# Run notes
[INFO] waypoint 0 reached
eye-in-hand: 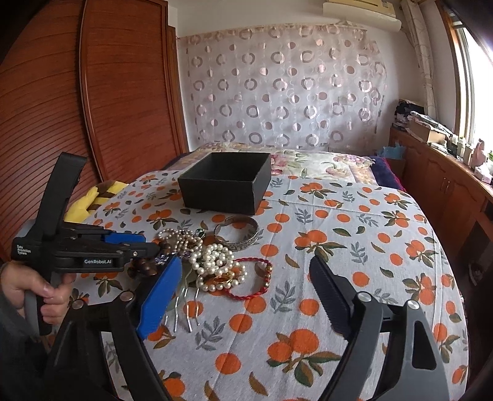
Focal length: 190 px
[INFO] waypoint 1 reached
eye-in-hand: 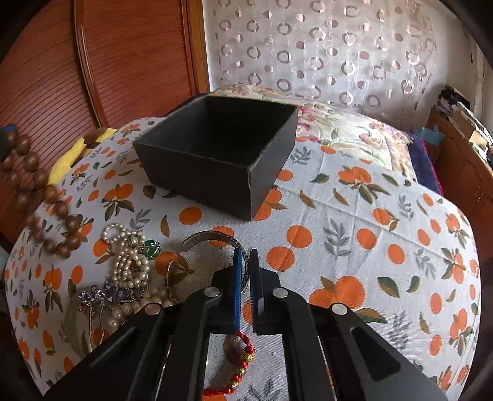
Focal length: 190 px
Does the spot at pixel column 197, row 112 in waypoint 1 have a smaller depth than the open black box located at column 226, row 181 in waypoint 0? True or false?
True
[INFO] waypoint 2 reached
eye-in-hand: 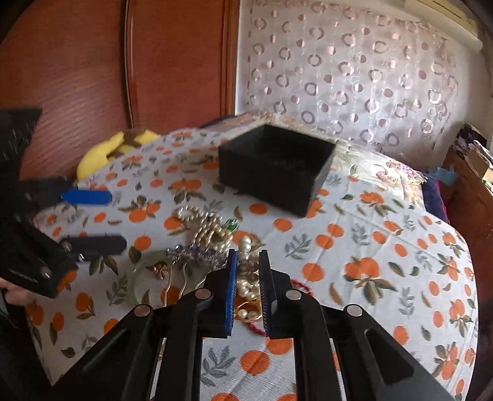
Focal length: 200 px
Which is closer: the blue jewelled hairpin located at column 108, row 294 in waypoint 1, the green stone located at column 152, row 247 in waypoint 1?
The blue jewelled hairpin
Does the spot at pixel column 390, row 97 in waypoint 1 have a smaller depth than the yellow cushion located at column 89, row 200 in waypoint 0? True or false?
False
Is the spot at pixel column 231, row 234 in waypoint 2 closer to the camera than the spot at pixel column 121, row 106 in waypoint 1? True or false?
True
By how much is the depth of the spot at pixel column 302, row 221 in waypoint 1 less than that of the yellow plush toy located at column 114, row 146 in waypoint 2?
34.4 centimetres
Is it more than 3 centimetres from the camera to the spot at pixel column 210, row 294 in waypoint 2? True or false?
True
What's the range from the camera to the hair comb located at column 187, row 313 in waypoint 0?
Approximately 15.8 centimetres
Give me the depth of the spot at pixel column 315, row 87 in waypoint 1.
Approximately 153.3 centimetres
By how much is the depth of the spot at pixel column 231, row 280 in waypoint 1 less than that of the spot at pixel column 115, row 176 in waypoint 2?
20.4 centimetres
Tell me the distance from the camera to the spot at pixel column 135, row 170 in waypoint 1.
Approximately 21.6 centimetres
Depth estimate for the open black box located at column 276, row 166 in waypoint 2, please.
Approximately 20.6 centimetres
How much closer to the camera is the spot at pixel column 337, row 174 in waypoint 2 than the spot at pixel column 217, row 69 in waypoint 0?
144.0 centimetres
